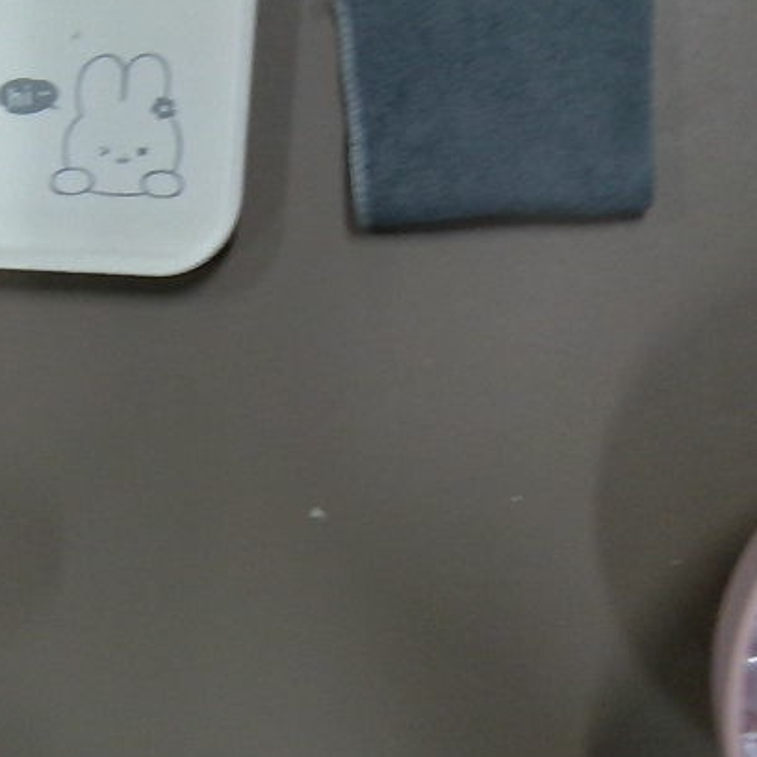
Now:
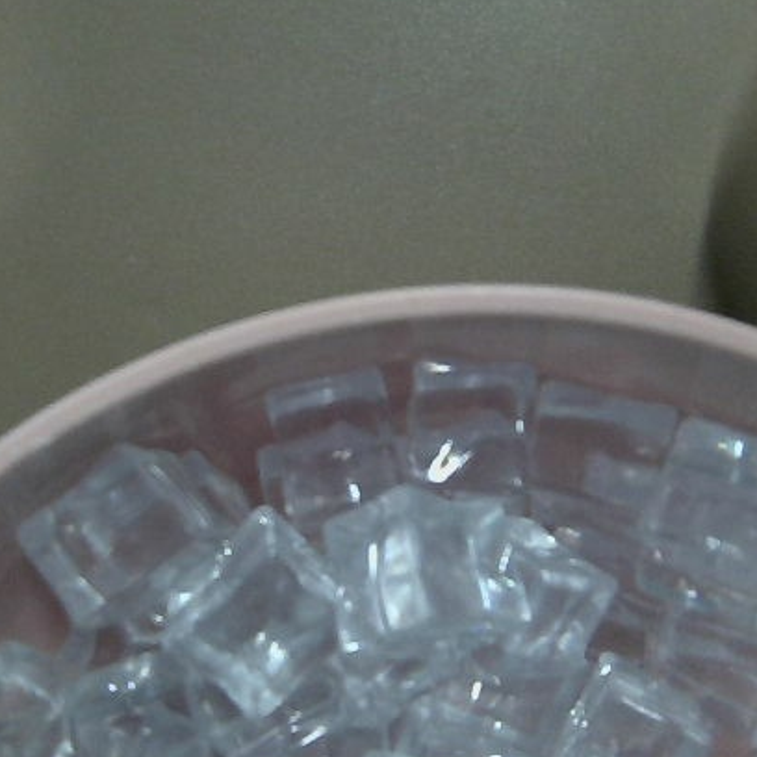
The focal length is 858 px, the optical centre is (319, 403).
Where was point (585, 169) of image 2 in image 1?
out of view
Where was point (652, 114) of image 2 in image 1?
out of view
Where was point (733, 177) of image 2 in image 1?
out of view
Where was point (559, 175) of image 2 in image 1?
out of view
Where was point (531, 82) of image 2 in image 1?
out of view
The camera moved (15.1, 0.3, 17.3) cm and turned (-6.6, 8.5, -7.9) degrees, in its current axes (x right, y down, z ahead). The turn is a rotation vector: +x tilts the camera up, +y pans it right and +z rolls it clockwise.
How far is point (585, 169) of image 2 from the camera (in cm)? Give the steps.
In image 1: out of view, so can't triangulate
Estimated depth ≈ 19.7 cm
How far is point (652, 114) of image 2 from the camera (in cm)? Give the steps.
In image 1: out of view, so can't triangulate
Estimated depth ≈ 19.7 cm
